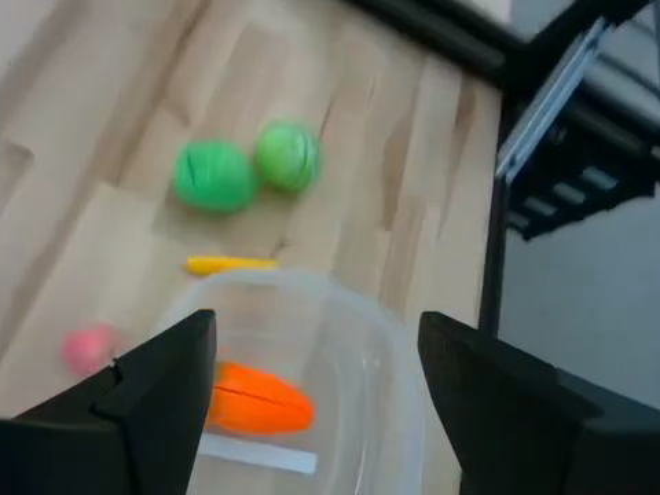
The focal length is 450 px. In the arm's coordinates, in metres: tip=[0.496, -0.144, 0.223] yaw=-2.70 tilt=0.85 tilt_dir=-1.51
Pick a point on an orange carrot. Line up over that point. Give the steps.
Orange carrot: pixel (259, 399)
Where the gripper would land: (174, 401)
Offset right in the picture: about 0.041 m
Offset up in the picture: about 0.000 m
Picture right, in the arm's axes = (cos(yaw), sin(yaw)) = (cos(-2.70), sin(-2.70)) = (-0.904, -0.427)
Picture up, in the arm's axes = (-sin(yaw), cos(yaw)) = (0.427, -0.904)
Move = offset right * picture right + offset up * picture up = 0.041 * (-0.904, -0.427) + 0.000 * (0.427, -0.904) = (-0.037, -0.018) m
New position = tip + move = (0.496, -0.144) + (-0.037, -0.018) = (0.459, -0.162) m
Distance to move = sqrt((-0.037)^2 + (-0.018)^2) = 0.041 m
Lined up to begin with (within 0.02 m)? 0.041 >= 0.02, so no
